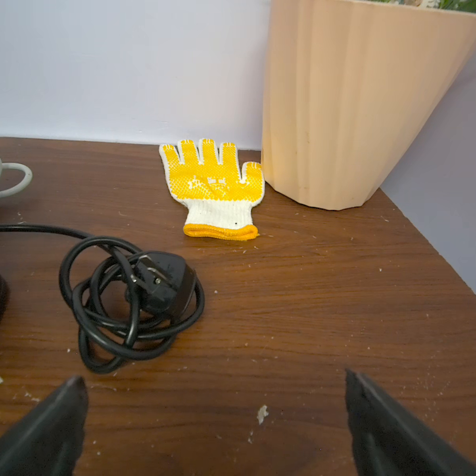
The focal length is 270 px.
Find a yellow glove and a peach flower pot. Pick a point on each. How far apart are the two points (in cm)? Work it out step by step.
Yellow glove: at (214, 186), depth ≈ 33.1 cm
Peach flower pot: at (351, 102), depth ≈ 23.1 cm
Difference in the image plane ≈ 12.5 cm
Depth difference = 33.1 − 23.1 = 10.0 cm
Straight-line distance = √(difference in the image plane² + depth difference²) = √(12.5² + 10.0²) = 16.0 cm
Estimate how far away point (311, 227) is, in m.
0.306
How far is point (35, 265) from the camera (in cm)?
24.3
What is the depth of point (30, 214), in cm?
29.8
